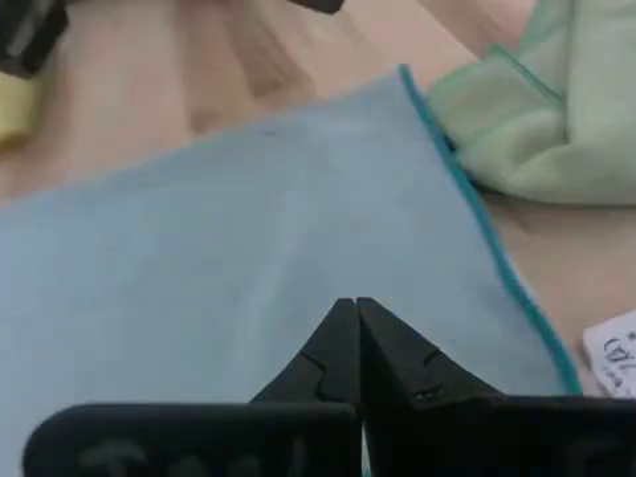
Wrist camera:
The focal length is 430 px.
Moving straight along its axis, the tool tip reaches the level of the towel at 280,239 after 100 mm.
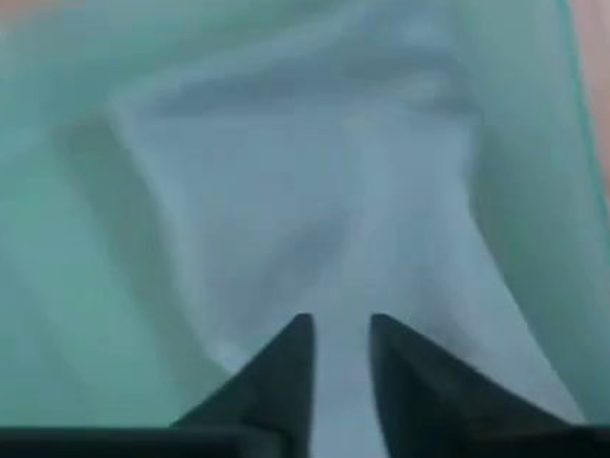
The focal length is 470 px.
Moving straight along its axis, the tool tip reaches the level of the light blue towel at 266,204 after 58 mm.
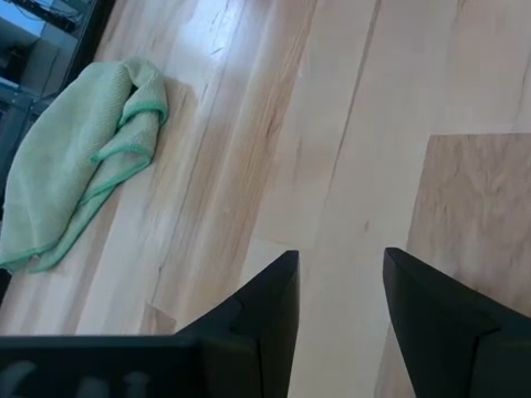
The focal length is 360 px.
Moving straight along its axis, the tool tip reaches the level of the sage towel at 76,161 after 218 mm.
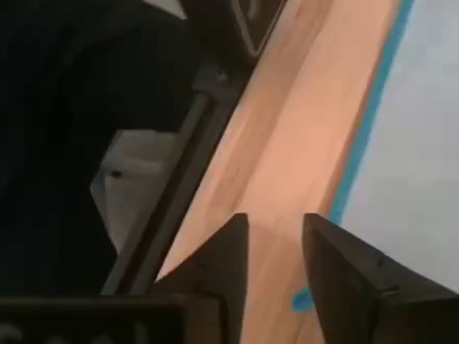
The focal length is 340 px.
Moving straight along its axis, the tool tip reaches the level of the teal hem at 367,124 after 56 mm.
